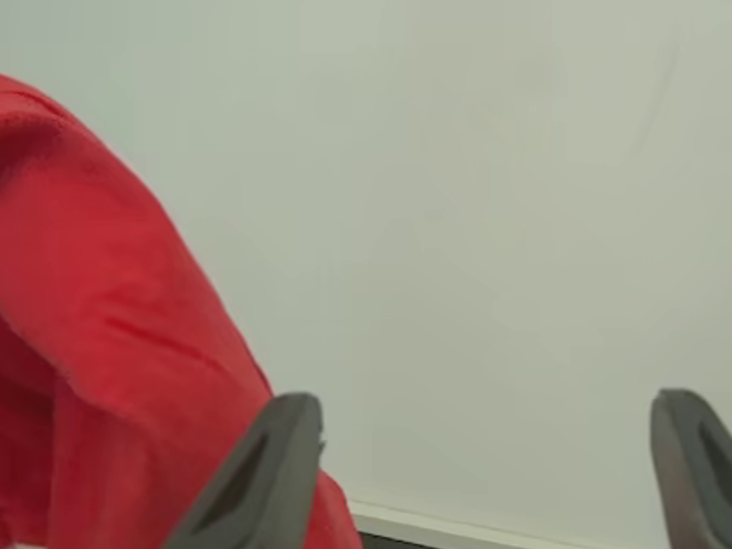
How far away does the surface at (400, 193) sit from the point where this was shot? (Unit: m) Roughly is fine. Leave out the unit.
0.64

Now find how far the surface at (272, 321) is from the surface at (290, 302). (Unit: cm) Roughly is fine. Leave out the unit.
3

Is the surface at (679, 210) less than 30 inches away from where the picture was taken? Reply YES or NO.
YES

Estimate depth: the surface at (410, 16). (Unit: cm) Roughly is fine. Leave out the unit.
59

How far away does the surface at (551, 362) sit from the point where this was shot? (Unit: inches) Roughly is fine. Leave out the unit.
25

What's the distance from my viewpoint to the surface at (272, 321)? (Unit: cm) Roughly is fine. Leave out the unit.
75

